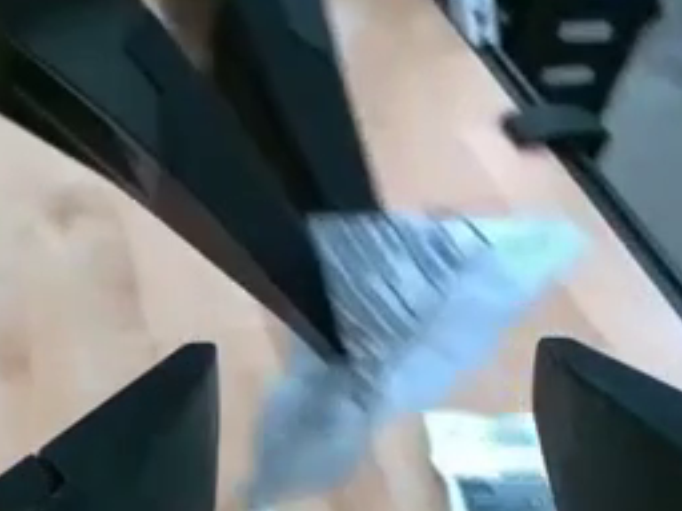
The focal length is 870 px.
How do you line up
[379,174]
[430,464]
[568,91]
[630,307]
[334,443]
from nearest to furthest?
[334,443] → [430,464] → [630,307] → [379,174] → [568,91]

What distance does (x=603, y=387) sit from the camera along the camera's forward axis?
9.0cm

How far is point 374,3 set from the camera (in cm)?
55.7

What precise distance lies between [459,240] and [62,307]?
27.3cm

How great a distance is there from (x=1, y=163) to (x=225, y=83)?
30.2cm

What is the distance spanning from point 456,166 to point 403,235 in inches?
13.69

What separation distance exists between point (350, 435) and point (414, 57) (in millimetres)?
437

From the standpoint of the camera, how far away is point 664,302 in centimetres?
40.2

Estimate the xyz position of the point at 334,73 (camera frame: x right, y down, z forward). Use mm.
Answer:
(-1, -26, 120)

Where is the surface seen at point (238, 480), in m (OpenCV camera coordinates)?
(-0.036, 0.078, 0.303)

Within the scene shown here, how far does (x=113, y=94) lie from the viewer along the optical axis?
0.358 feet

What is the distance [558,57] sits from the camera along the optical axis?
0.705m

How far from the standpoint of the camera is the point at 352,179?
0.120 meters

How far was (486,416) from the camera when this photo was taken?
1.115 ft

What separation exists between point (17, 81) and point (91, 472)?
76 millimetres

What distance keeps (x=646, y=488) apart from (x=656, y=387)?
0.044ft

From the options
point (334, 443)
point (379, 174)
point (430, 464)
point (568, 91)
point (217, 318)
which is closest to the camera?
point (334, 443)

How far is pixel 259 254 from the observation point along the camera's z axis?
11.6cm

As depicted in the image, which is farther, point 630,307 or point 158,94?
point 630,307

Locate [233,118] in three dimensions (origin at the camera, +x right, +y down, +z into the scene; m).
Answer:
(-0.015, -0.018, 0.115)

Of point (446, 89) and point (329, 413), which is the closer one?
point (329, 413)

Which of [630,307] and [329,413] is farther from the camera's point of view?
[630,307]

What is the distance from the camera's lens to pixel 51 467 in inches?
2.80
